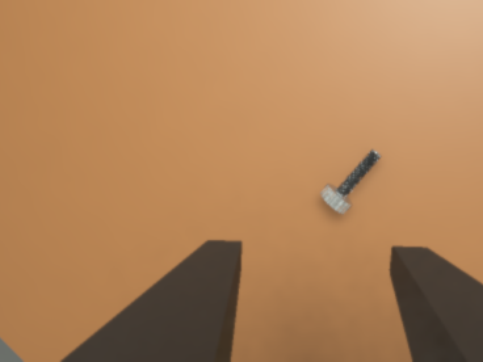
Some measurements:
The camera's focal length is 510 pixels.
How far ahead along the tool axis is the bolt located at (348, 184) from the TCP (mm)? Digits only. 99
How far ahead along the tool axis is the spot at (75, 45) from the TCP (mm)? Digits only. 155
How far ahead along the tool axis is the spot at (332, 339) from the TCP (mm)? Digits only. 91
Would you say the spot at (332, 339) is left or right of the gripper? right
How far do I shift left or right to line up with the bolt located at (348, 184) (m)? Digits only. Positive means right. 0.021
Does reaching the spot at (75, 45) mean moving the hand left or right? left
